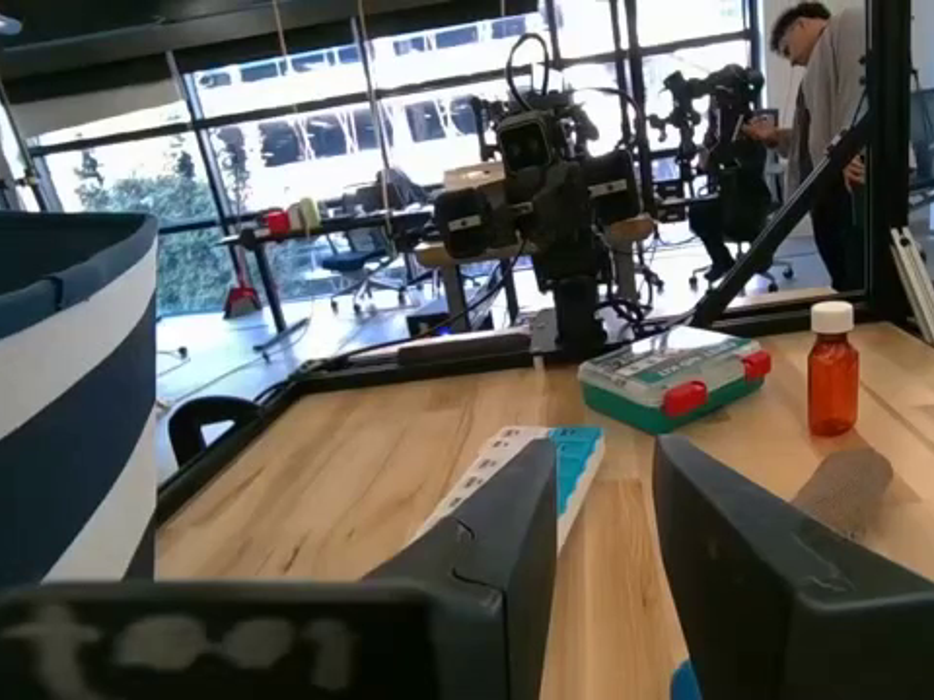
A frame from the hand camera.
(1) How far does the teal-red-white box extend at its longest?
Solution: approximately 16.7 cm
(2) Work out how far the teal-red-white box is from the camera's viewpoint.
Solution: approximately 56.9 cm
